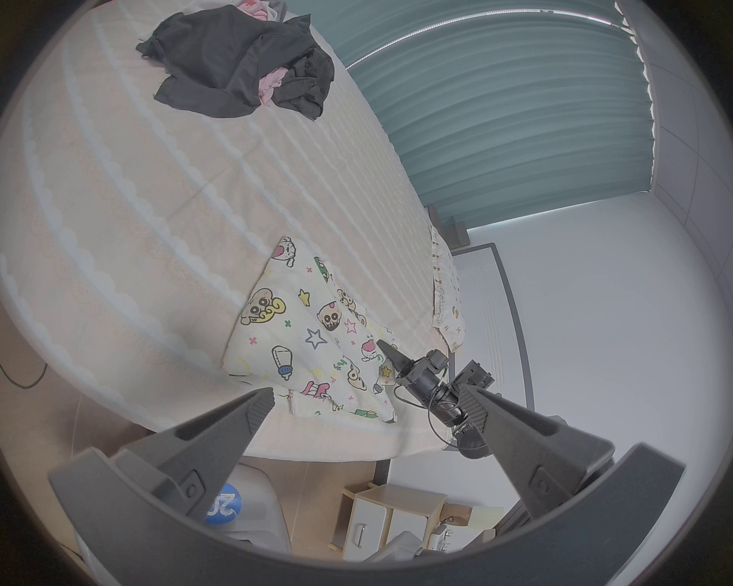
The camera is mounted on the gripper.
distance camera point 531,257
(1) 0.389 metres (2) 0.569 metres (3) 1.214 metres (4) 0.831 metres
(3)
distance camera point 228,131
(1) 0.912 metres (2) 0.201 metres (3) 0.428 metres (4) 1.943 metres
(2)
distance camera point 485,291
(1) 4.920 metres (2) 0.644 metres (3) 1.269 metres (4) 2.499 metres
(3)
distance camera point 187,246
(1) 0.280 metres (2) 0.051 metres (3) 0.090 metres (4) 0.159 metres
(4)
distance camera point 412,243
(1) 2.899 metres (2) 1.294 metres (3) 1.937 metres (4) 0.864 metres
(4)
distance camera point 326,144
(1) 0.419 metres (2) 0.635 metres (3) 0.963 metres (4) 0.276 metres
(1)
